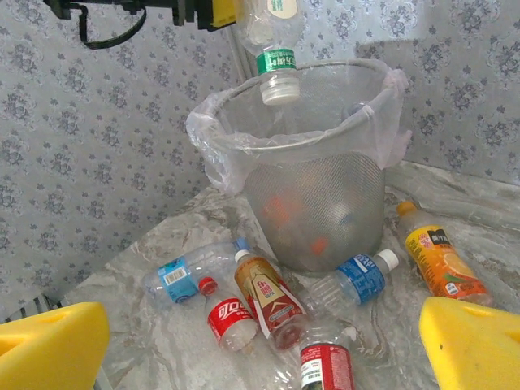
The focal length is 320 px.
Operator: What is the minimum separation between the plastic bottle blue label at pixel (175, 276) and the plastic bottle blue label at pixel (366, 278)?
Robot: roughly 244 millimeters
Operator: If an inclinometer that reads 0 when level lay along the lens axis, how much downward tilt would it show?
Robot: roughly 36°
